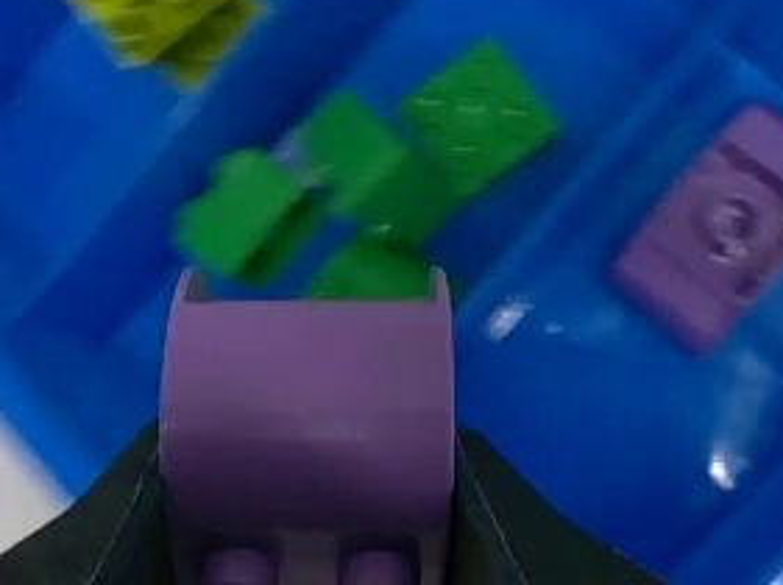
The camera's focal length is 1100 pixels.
<question>I'm trying to figure out the layout here. Is the purple lego at pixel <737, 218> on the left or the right of the green lego at pixel <483, 121> in the photo?</question>
<answer>right</answer>
<question>To land on the green lego at pixel <483, 121>, should the purple lego at pixel <737, 218> move up or down on screen?</question>
<answer>up</answer>
<question>Is the green lego at pixel <483, 121> more than 10 mm wide?</question>
<answer>yep</answer>
